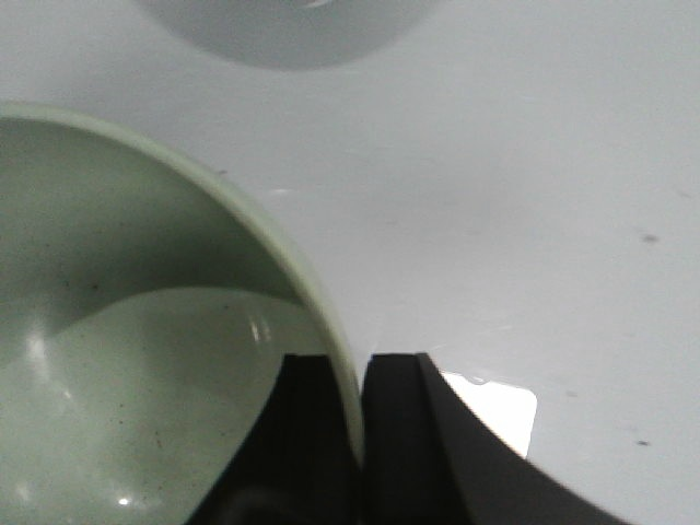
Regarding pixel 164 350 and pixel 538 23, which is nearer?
pixel 164 350

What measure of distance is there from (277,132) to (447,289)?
9.6cm

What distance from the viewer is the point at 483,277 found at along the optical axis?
21.8 centimetres

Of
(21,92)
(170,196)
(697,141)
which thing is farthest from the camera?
(21,92)

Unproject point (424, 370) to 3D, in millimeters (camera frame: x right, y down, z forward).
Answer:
(15, 24, 105)

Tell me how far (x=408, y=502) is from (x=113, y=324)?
0.121 meters

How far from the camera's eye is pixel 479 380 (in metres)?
0.222

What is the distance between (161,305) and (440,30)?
0.151 meters

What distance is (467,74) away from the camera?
0.218 meters

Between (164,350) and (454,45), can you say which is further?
(454,45)

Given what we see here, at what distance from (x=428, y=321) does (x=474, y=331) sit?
0.019 metres

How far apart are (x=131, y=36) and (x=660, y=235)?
0.230 metres

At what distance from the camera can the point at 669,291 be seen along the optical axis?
216mm

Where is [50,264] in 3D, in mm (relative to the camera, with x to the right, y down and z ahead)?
(-85, 4, 156)

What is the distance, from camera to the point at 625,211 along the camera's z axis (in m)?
0.215

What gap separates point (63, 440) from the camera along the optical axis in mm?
157

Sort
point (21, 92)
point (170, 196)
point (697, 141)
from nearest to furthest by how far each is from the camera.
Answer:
1. point (170, 196)
2. point (697, 141)
3. point (21, 92)

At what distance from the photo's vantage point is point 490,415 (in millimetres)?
223

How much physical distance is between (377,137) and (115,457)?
0.485ft

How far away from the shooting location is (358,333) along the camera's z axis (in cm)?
22.3

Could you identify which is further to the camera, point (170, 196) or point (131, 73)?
point (131, 73)

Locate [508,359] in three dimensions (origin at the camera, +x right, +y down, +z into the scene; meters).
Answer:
(0.066, 0.045, 0.220)

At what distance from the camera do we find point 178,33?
227 mm
